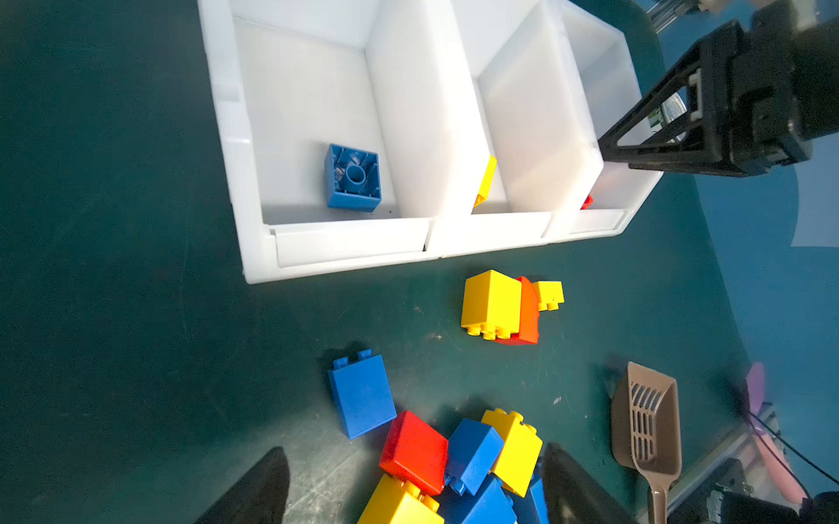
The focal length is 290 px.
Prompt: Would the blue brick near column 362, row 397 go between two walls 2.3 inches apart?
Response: Yes

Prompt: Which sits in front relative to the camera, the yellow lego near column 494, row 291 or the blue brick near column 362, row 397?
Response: The blue brick

